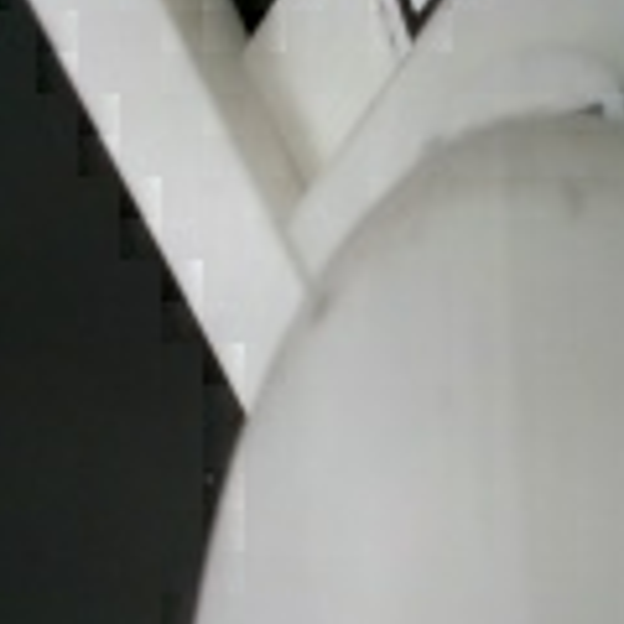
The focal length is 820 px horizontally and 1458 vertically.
Which object has the greater depth, pixel column 205, row 96 or pixel column 39, row 351?
Looks like pixel column 39, row 351.
Are the camera and pixel column 611, row 96 separated by more than 14 centimeters? True or false?
False.
How far does pixel column 23, row 377 lie from the point of view of this shot? (Unit: cm)
Looks like 21.9 centimeters.
Checking: how far is pixel column 49, row 304 from my camera right now? (Unit: cm)
I'd say 21.3 centimeters.
From the camera, how far is pixel column 361, row 80? (Unit: cm)
Roughly 17.2 centimeters.
Camera-to-pixel column 496, row 13 range? (Unit: cm)
Somewhere near 11.5 centimeters.
